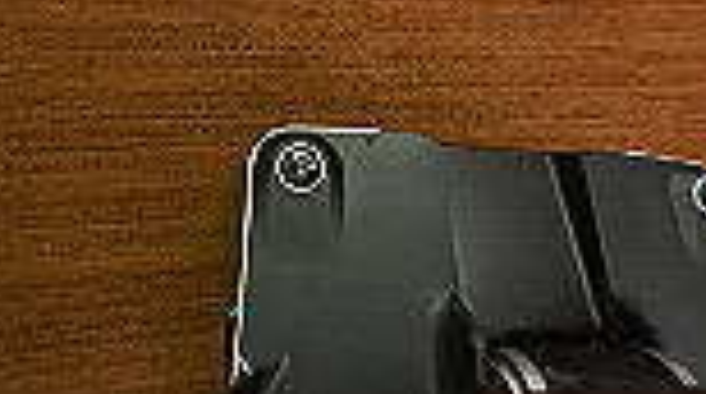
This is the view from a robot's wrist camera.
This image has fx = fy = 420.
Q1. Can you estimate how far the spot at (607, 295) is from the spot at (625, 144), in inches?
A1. 20.6 inches

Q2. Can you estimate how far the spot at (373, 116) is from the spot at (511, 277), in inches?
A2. 16.6 inches

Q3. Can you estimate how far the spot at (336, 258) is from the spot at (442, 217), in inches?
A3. 5.1 inches

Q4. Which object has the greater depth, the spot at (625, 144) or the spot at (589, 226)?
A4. the spot at (625, 144)

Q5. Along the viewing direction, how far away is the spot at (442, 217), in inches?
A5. 18.4 inches

